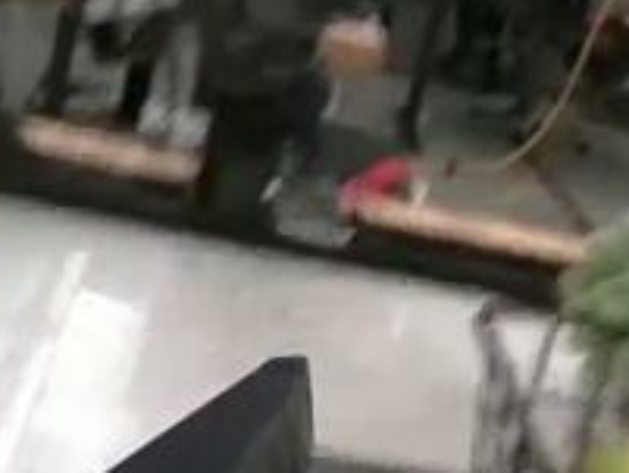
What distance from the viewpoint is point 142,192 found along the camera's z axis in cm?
74.8

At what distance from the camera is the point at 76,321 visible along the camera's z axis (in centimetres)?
58.0

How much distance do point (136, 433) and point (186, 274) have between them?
194mm

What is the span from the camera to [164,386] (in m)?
0.532

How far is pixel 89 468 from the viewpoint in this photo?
0.455 m

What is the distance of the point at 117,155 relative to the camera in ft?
2.635

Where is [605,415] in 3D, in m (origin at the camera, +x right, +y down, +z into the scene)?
(0.161, 0.098, 0.543)

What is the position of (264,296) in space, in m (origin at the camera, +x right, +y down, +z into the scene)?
(-0.029, 0.038, 0.663)

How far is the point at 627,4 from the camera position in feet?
14.781

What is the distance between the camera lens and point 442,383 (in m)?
0.597

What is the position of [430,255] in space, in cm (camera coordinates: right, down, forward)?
(9.1, 1.4, 77.1)

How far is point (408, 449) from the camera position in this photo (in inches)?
20.51

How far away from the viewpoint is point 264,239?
74.3cm
